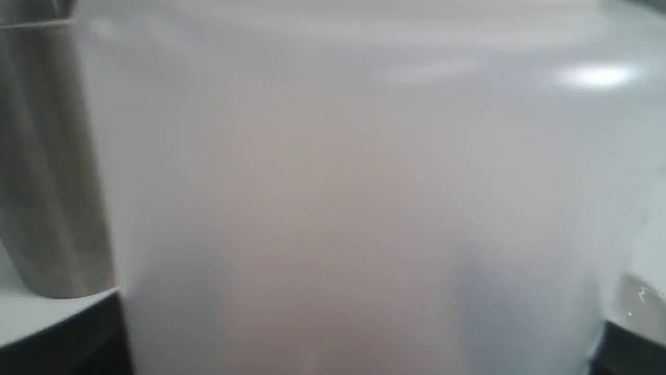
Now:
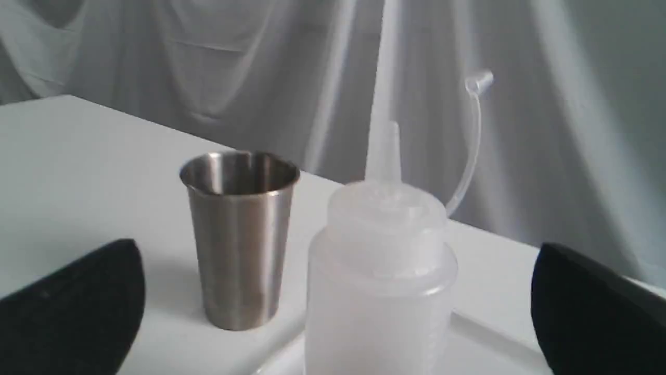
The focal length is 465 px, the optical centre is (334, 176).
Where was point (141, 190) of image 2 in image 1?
out of view
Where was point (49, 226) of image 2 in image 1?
out of view
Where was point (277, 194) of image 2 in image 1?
out of view
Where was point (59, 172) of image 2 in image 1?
out of view
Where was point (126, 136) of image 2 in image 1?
out of view
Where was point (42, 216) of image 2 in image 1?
out of view
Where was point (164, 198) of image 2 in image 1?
out of view
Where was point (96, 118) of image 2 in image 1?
out of view
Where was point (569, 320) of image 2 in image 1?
on the gripper
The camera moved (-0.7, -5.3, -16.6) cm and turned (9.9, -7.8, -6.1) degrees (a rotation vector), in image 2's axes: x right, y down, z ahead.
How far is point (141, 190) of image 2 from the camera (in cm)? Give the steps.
In image 1: out of view, so can't triangulate
Estimated depth ≈ 59.0 cm
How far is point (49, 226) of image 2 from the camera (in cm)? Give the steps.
In image 1: out of view, so can't triangulate
Estimated depth ≈ 48.3 cm
